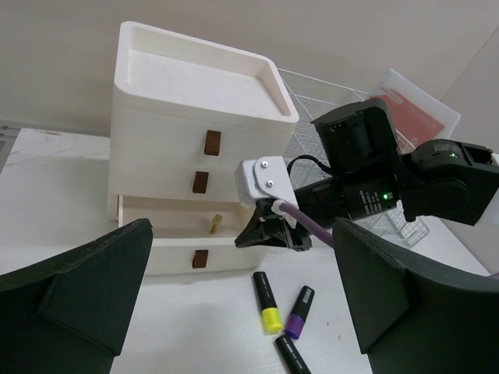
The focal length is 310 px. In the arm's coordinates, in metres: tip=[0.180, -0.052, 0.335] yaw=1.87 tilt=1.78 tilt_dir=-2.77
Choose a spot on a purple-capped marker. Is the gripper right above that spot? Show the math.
Purple-capped marker: at (295, 323)
Spot straight below the gripper: below the image
Gap right in the image ≈ 0.185 m
Gap up in the image ≈ 0.142 m
Image right, in the arm's axes = (cos(yaw), sin(yaw)) = (cos(1.87), sin(1.87)) = (-0.295, 0.956)
Image up, in the arm's axes = (-sin(yaw), cos(yaw)) = (-0.956, -0.295)
Move = gap right · image right + gap up · image up = 0.185 · (-0.295, 0.956) + 0.142 · (-0.956, -0.295) = (-0.190, 0.135) m
Goal = tip + move = (0.180, -0.052) + (-0.190, 0.135) = (-0.010, 0.083) m
Distance to move = √((-0.190)² + 0.135²) = 0.233 m
Lined up (within 0.02 m)? 0.233 ≥ 0.02, so no
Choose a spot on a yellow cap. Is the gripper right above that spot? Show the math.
Yellow cap: at (273, 322)
Spot straight below the gripper: below the image
Gap right in the image ≈ 0.148 m
Gap up in the image ≈ 0.137 m
Image right, in the arm's axes = (cos(yaw), sin(yaw)) = (cos(1.87), sin(1.87)) = (-0.295, 0.956)
Image up, in the arm's axes = (-sin(yaw), cos(yaw)) = (-0.956, -0.295)
Move = gap right · image right + gap up · image up = 0.148 · (-0.295, 0.956) + 0.137 · (-0.956, -0.295) = (-0.175, 0.101) m
Goal = tip + move = (0.180, -0.052) + (-0.175, 0.101) = (0.005, 0.049) m
Distance to move = √((-0.175)² + 0.101²) = 0.202 m
Lined up (within 0.02 m)? 0.202 ≥ 0.02, so no
